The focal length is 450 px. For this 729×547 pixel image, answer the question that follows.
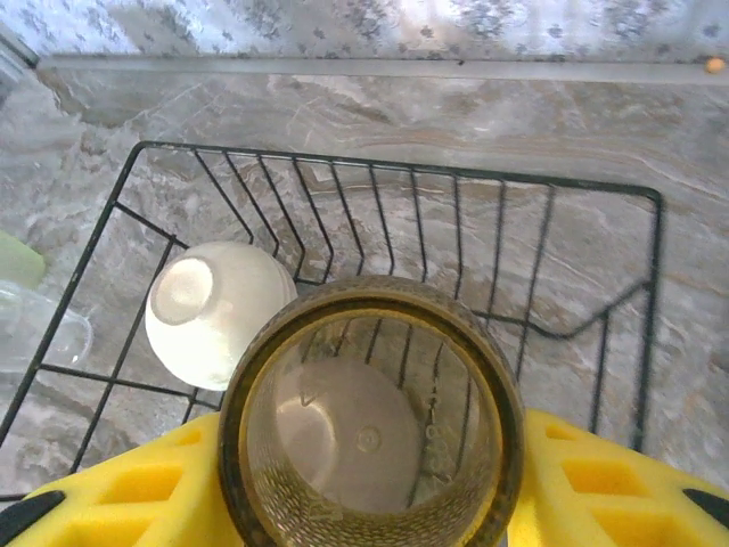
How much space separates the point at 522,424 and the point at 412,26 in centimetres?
43.6

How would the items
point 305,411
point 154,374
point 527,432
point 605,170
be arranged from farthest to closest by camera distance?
point 154,374
point 605,170
point 305,411
point 527,432

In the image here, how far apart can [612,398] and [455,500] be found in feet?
0.826

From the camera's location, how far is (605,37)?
37.8 centimetres

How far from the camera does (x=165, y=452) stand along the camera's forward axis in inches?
2.98

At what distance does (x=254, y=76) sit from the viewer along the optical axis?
486 mm

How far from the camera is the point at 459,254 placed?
34.8 centimetres

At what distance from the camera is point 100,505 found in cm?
6.1

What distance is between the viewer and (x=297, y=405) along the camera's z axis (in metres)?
0.244

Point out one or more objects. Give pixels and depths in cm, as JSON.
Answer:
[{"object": "olive cup", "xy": [370, 416], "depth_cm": 25.4}]

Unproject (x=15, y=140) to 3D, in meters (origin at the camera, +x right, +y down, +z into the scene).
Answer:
(-0.443, -0.168, 0.556)

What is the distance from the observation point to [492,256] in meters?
0.345

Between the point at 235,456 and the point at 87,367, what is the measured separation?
405mm

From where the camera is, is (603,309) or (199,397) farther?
(199,397)

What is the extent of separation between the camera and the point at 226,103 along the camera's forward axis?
1.584 feet

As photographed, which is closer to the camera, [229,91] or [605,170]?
[605,170]

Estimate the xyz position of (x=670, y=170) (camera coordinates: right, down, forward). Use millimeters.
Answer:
(230, -78, 333)

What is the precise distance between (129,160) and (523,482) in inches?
12.80
